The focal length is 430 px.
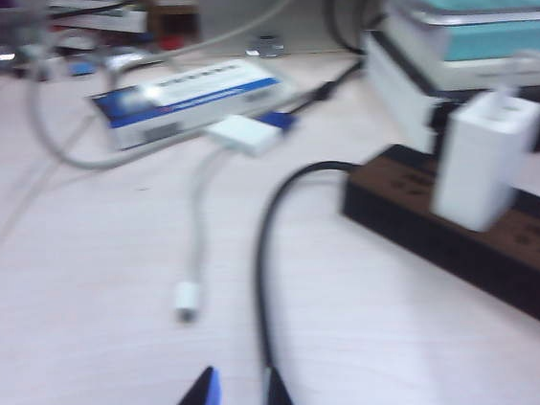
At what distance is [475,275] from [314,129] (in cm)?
22.5

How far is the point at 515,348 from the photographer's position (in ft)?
0.759

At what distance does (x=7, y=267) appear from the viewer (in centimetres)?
30.3

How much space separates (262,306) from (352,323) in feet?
0.174

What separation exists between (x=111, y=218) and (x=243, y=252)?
0.112 meters

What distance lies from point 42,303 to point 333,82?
367mm

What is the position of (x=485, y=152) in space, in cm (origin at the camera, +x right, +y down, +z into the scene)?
(11.7, -2.7, 23.3)

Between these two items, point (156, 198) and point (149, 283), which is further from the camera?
point (156, 198)

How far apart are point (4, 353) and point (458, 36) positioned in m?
0.395

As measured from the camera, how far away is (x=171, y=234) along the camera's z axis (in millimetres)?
321

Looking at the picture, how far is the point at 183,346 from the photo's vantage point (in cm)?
24.5

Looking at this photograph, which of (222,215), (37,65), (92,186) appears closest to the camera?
(222,215)

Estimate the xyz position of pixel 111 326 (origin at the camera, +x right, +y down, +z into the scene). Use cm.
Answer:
(-9.2, 7.3, 25.8)

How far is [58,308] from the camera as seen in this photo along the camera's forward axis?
27.1cm

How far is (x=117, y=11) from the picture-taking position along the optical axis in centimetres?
62.3

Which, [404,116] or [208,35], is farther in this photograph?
[208,35]

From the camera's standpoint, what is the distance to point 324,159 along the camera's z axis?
39.2 cm

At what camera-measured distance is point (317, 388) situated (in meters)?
0.221

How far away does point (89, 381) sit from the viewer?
0.231 m

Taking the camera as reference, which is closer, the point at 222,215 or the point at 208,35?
the point at 222,215

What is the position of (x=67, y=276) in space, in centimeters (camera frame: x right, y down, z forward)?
(-13.3, 4.9, 29.3)

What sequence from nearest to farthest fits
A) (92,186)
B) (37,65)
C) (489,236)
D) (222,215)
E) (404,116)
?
(489,236) < (222,215) < (92,186) < (404,116) < (37,65)

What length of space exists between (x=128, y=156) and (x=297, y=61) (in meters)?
0.295
